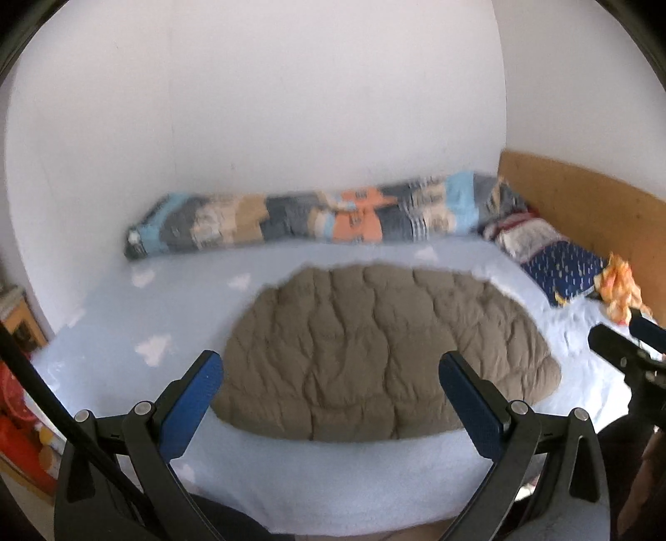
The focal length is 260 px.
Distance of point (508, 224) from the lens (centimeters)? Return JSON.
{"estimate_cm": 90.7}
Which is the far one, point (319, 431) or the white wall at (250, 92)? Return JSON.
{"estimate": "white wall at (250, 92)"}
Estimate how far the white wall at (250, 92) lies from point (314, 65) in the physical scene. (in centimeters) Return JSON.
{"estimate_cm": 37.8}
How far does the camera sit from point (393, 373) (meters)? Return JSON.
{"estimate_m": 0.288}
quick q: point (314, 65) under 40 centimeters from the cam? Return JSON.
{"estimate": false}
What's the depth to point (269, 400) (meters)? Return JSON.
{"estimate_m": 0.276}
